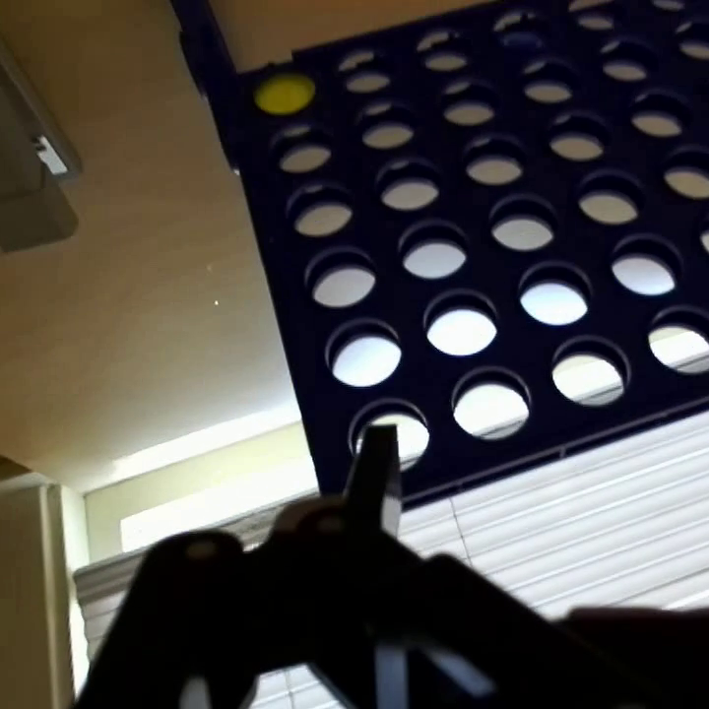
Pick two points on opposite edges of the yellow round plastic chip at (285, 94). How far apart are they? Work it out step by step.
Physical size ≈ 2.6 cm
Edge pixels: (254, 94), (314, 94)
Apparent size = 314 - 254 = 60 px
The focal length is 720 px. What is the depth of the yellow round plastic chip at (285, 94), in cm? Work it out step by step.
Depth = focal length * physical size / apparent size = 720 * 2.6 / 60 = 31.2 cm
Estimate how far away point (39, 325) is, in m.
0.486
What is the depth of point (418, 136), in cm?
28.7
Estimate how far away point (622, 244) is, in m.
0.261
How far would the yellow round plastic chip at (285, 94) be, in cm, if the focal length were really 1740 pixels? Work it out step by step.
Depth = focal length * physical size / apparent size = 1740 * 2.6 / 60 = 75.4 cm
